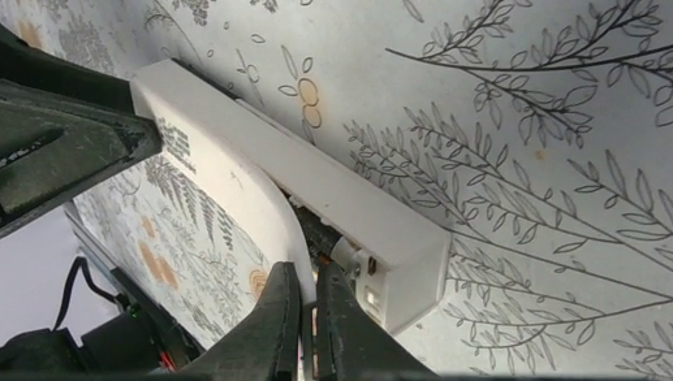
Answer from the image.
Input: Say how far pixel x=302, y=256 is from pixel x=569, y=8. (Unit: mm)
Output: 81 millimeters
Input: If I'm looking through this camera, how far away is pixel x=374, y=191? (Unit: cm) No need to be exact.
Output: 16 centimeters
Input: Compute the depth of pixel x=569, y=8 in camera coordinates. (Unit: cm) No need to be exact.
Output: 10 centimeters
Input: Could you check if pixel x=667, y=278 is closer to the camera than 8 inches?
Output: yes
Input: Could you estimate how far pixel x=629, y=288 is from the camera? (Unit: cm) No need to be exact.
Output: 12 centimeters
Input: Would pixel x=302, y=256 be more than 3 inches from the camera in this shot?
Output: yes
